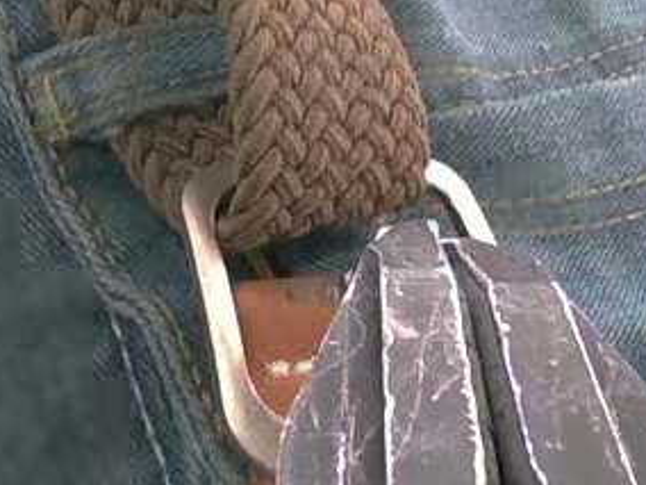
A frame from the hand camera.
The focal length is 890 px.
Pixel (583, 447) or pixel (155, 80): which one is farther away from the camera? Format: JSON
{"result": "pixel (155, 80)"}
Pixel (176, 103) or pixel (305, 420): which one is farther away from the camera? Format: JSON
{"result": "pixel (176, 103)"}
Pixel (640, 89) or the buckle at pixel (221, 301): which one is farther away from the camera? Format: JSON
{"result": "pixel (640, 89)"}
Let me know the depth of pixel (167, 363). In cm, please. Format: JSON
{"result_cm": 11.9}
